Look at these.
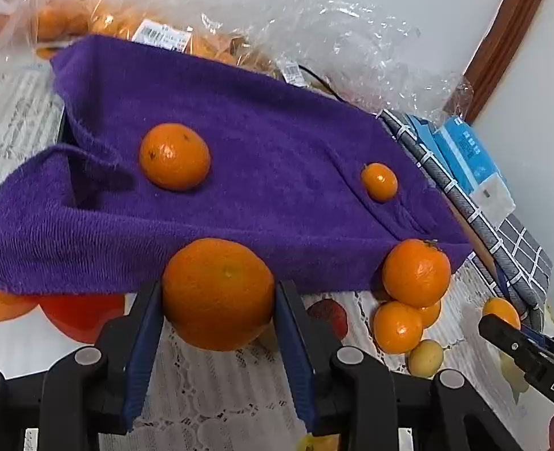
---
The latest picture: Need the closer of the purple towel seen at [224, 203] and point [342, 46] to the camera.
the purple towel seen at [224, 203]
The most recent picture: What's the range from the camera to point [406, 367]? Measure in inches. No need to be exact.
8 inches
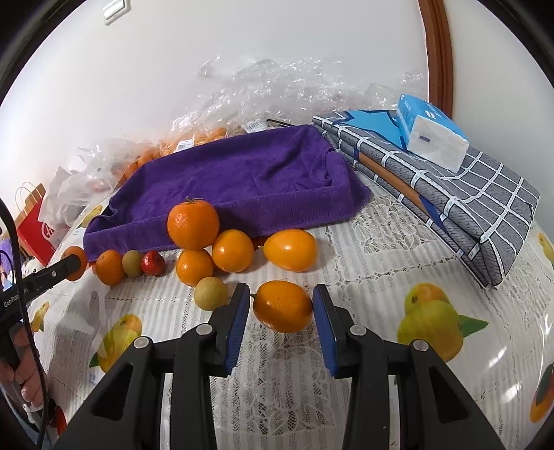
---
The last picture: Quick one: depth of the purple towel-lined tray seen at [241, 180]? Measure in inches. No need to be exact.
11 inches
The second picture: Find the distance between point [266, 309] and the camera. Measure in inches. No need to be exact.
4 inches
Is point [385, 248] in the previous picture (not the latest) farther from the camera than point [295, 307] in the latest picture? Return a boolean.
true
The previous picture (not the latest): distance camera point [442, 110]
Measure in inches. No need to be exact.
22 inches
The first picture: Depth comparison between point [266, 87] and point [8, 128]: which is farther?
point [266, 87]
